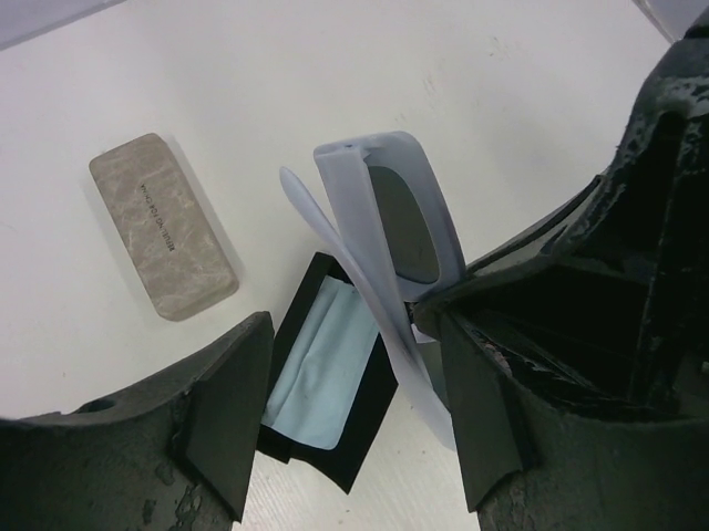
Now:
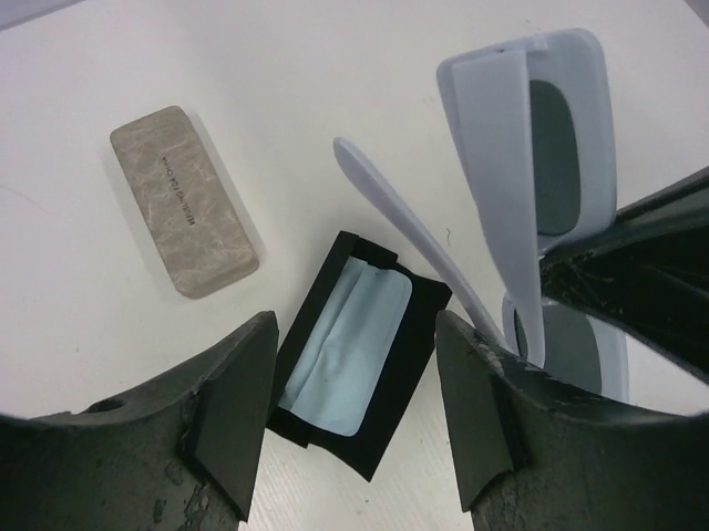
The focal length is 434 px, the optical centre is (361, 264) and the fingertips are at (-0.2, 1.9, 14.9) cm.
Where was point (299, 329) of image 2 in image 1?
[279, 347]
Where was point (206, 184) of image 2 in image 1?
[184, 210]
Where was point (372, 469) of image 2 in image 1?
[351, 481]
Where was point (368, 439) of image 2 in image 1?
[347, 452]
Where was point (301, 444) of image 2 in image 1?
[283, 459]
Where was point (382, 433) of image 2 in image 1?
[360, 446]
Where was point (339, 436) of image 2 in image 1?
[319, 450]
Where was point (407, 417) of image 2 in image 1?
[383, 431]
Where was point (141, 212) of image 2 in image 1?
[122, 240]
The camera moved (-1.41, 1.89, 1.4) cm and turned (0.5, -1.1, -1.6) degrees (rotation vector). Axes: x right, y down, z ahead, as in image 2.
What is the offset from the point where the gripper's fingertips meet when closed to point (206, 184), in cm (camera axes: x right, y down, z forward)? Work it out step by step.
Match in image 1: (184, 210)
Lens distortion: small
With the camera's turn undone = (184, 210) rotated by (-0.5, 1.1, 1.6) degrees = (195, 209)
Parallax in y = 209 - 184 = 25 px
Pixels from centre = 209 - 264 = -55 px
Depth = (focal length * move down - pixels from centre * move ahead) / parallax = (434 * 1.89 - (-55) * 1.4) / 25 = (820.26 - (-77)) / 25 = 897.26 / 25 = 35.9 cm
Right of the camera = (x - centre x) * depth / focal length = (206 - 361) * 35.9 / 434 = -12.8 cm
Down from the camera = (y - centre y) * depth / focal length = (184 - 264) * 35.9 / 434 = -6.6 cm
From the fingertips = (right, down, depth) - fingertips = (-12.8, -6.6, 35.9) - (-0.2, 1.9, 14.9) = (-12.6, -8.5, 21.0) cm
Would closing now pinch that exact spot? no
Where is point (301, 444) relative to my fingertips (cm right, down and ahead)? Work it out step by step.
Match in image 1: (283, 459)
Lens distortion: small
With the camera's turn undone = (283, 459) rotated by (-0.5, 1.1, 1.6) degrees = (286, 461)
Parallax in y = 461 - 444 = 17 px
Pixels from centre = 461 - 264 = 197 px
Depth = (focal length * move down - pixels from centre * move ahead) / parallax = (434 * 1.89 - 197 * 1.4) / 17 = (820.26 - 275.8) / 17 = 544.46 / 17 = 32.0 cm
Right of the camera = (x - centre x) * depth / focal length = (301 - 361) * 32.0 / 434 = -4.4 cm
Down from the camera = (y - centre y) * depth / focal length = (444 - 264) * 32.0 / 434 = 13.3 cm
From the fingertips = (right, down, depth) - fingertips = (-4.4, 13.3, 32.0) - (-0.2, 1.9, 14.9) = (-4.2, 11.4, 17.1) cm
Would closing now pinch that exact spot? no
